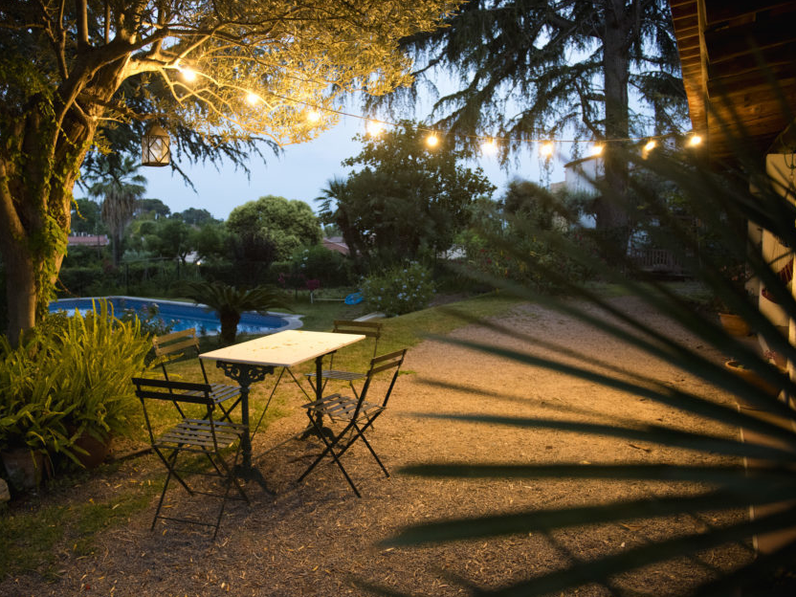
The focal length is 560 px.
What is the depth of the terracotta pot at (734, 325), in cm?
565.6
